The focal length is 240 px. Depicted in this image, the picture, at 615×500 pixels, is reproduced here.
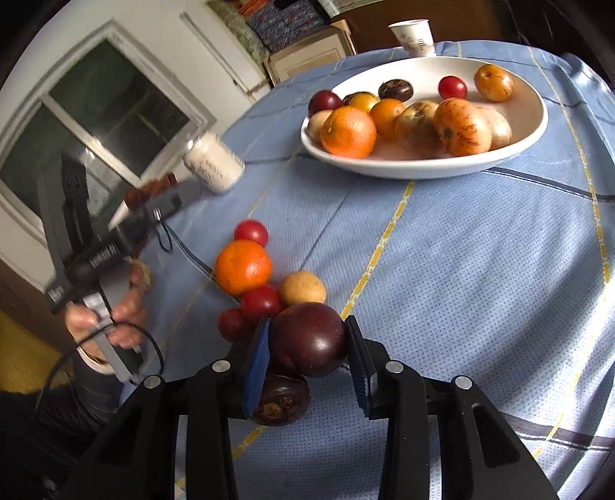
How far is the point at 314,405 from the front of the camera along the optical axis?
121 millimetres

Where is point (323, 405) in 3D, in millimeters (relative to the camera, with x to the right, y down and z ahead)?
(8, 82, 118)

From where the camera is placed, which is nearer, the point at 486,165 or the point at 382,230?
the point at 486,165

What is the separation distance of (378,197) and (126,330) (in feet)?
0.825

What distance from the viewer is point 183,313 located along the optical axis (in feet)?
0.761

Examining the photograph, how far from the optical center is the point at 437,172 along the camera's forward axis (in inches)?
4.82

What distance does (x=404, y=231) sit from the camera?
146 millimetres

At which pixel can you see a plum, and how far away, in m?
(309, 339), 0.099 m

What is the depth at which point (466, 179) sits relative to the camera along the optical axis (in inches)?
5.44

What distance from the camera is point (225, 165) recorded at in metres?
0.299

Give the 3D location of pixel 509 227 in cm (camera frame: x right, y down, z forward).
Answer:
(12.5, -2.2, 10.7)

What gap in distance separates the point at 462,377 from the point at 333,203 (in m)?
0.162

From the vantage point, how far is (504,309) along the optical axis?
9.2cm

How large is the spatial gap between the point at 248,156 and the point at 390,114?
26.7 cm

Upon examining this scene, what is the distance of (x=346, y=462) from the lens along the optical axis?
0.091m

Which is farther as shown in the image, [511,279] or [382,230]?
[382,230]

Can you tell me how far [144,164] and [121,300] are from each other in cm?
134.0
